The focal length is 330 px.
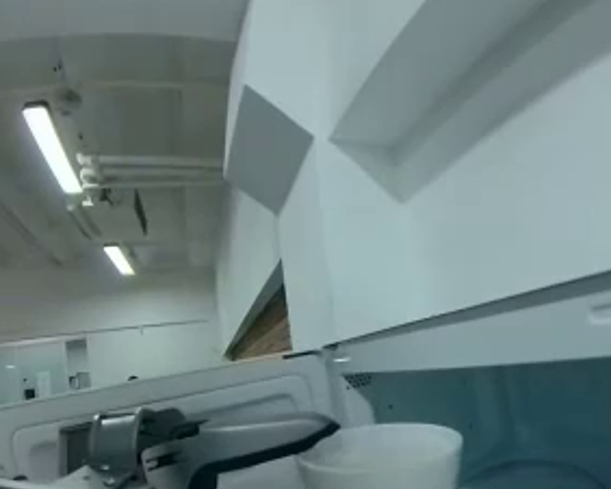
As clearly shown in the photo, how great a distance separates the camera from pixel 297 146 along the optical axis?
77.7 cm

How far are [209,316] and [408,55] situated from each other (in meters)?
5.195

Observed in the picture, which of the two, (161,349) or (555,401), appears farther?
(161,349)

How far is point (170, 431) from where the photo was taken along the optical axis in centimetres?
17.3

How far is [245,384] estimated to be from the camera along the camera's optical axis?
11.71 inches

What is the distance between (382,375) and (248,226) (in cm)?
176.1

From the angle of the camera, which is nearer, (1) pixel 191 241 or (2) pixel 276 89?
(2) pixel 276 89

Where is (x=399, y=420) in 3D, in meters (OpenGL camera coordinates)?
(0.098, -0.197, -0.320)

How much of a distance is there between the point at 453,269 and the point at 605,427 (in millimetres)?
361

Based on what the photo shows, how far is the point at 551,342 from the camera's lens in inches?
4.03

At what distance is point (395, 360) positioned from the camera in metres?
0.214

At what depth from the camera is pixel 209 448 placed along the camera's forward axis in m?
0.158

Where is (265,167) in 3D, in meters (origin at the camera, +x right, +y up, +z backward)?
(-0.106, 0.200, -0.909)

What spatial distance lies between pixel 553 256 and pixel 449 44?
0.381m

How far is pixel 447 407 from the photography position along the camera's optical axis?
34.7 cm

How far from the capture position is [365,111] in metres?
0.647

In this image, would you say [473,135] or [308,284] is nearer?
[473,135]

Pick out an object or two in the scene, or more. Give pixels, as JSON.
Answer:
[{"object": "bowl", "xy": [380, 459]}]
